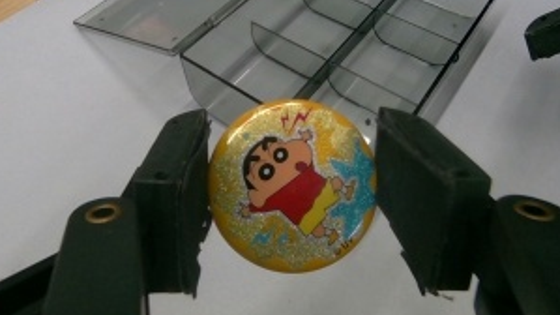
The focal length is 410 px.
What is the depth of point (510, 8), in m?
0.300
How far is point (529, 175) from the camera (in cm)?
22.1
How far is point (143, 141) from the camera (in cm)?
24.4
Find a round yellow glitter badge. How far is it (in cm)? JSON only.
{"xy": [291, 162], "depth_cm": 8.9}
